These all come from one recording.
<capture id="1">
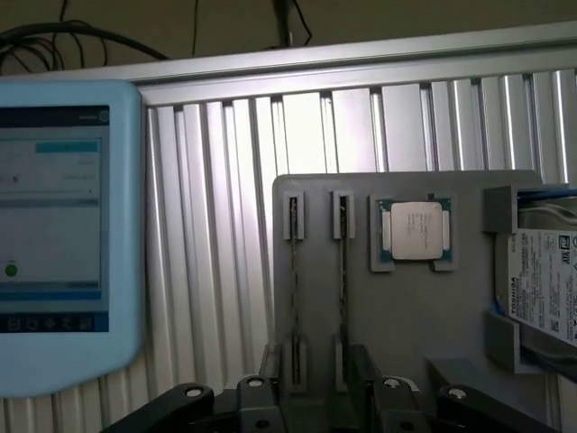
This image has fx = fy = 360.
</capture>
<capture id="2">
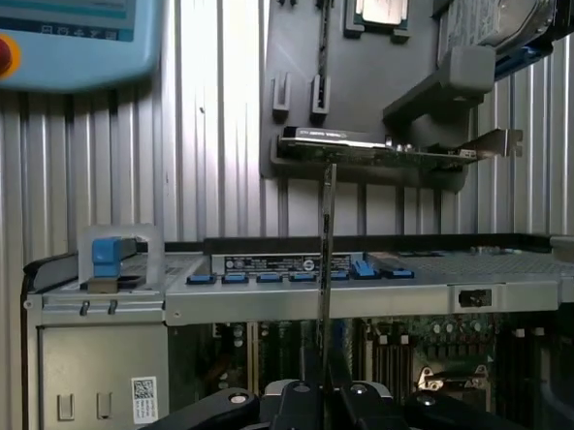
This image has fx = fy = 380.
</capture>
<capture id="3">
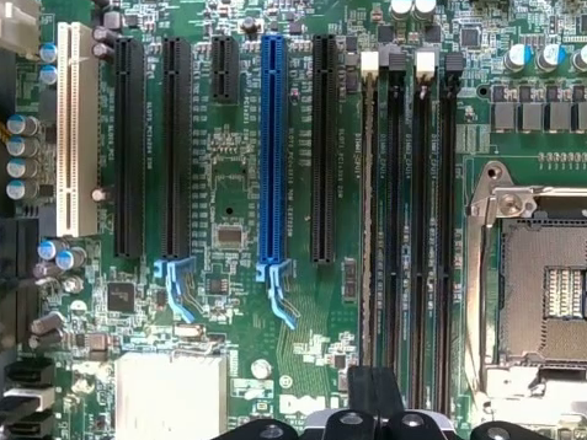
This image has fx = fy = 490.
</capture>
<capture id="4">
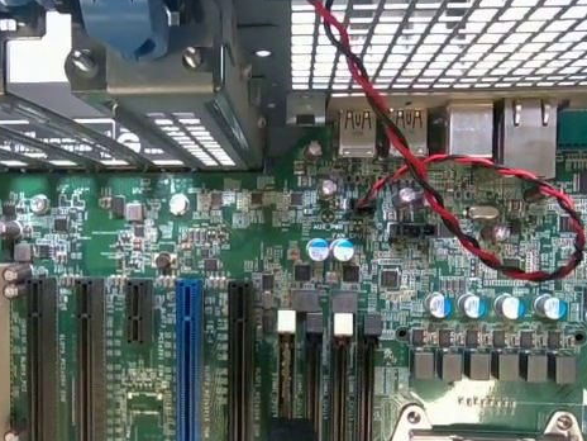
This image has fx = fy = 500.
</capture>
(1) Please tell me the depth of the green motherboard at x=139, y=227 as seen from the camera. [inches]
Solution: 7.8
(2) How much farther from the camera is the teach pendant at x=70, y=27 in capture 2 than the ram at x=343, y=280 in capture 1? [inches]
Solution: 2.2
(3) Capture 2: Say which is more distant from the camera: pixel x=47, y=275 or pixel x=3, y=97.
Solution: pixel x=3, y=97
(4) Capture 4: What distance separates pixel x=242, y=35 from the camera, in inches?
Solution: 4.5
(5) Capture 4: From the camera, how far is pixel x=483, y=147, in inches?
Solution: 6.7
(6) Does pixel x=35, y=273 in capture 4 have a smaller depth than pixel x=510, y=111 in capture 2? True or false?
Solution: True
